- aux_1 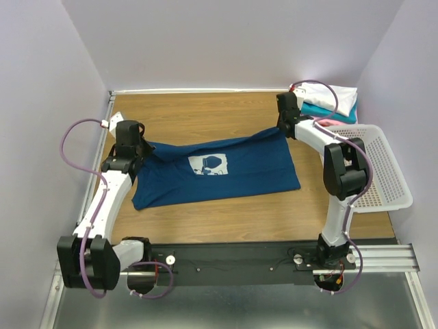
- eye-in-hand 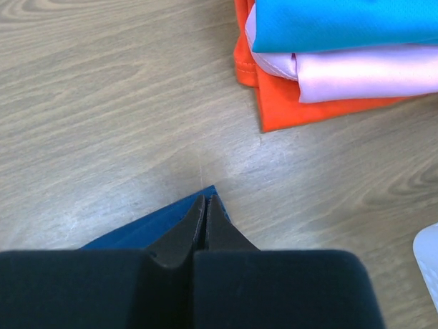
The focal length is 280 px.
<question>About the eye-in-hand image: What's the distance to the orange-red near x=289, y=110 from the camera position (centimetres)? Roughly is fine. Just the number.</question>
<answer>21</answer>
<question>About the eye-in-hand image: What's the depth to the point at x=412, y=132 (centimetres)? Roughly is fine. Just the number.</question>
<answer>23</answer>
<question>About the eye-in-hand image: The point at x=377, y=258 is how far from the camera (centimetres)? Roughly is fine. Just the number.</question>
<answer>22</answer>
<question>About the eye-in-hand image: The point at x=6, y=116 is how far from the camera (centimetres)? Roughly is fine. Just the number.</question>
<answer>22</answer>
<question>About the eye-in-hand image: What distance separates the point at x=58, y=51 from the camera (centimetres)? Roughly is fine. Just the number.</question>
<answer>22</answer>
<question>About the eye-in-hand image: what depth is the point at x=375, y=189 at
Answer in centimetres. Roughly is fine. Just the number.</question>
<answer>22</answer>
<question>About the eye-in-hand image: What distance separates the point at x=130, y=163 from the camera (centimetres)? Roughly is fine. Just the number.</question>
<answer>22</answer>
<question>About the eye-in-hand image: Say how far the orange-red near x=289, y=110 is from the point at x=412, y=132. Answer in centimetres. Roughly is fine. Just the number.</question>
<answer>11</answer>
